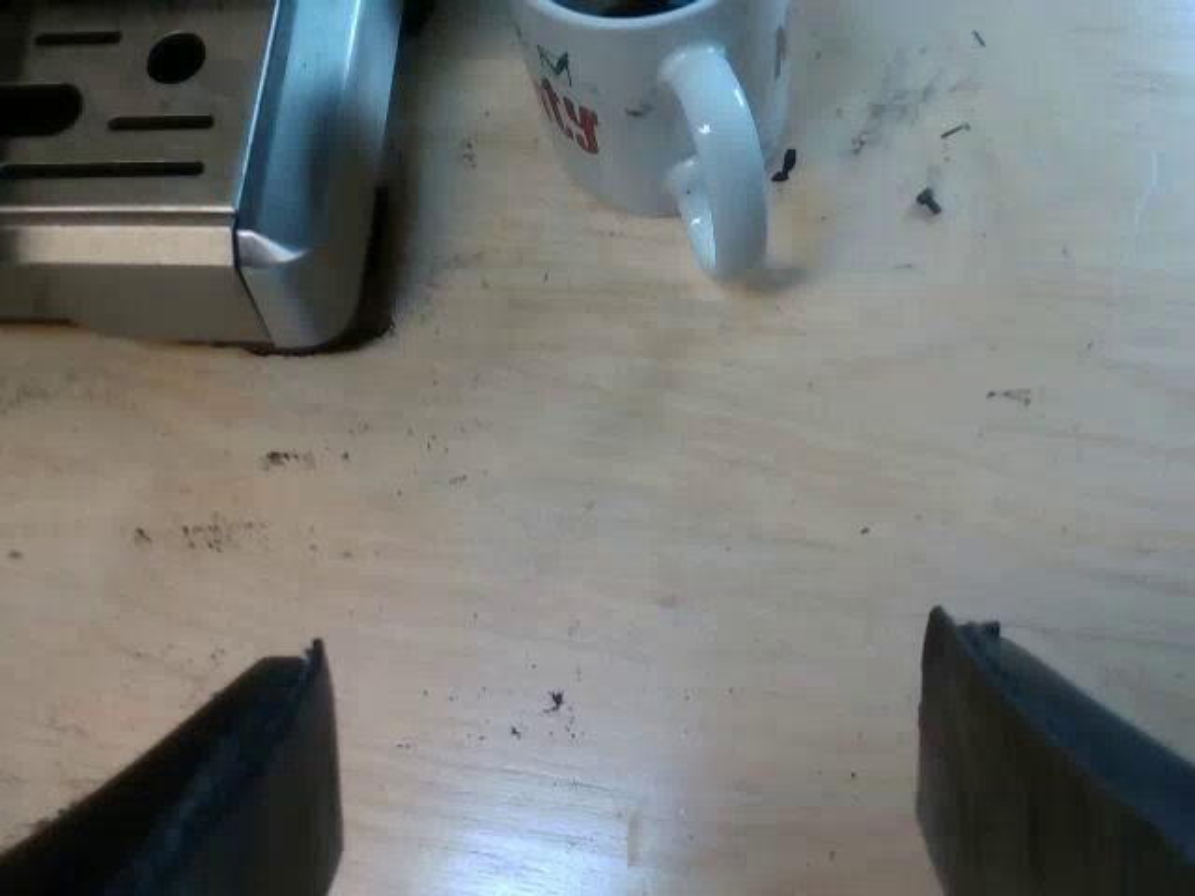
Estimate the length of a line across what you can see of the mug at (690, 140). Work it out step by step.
Physical size ≈ 7.8 cm
Opposite edges: (555, 140), (783, 140)
Apparent size = 783 - 555 = 228 px
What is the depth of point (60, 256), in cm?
34.4
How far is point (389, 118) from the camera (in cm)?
41.2
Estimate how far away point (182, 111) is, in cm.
35.2
